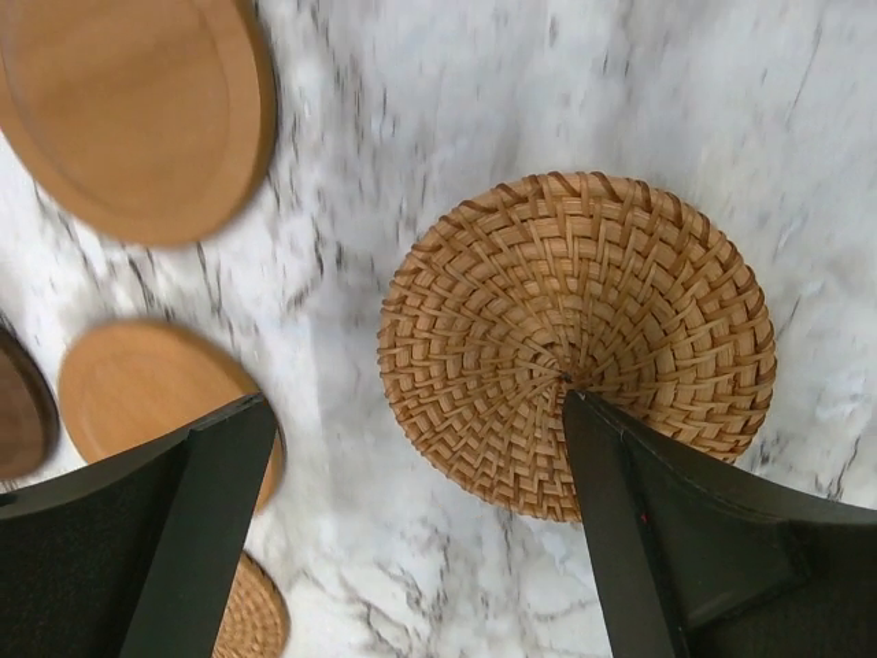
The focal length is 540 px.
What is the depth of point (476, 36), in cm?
12.5
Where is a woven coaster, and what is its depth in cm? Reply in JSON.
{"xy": [576, 315], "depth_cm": 14.3}
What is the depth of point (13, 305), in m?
0.195
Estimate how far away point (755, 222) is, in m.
0.128
